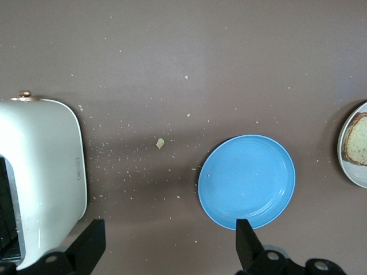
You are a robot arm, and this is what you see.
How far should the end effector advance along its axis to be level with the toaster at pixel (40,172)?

About 0.100 metres

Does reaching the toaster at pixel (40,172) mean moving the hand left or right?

Left

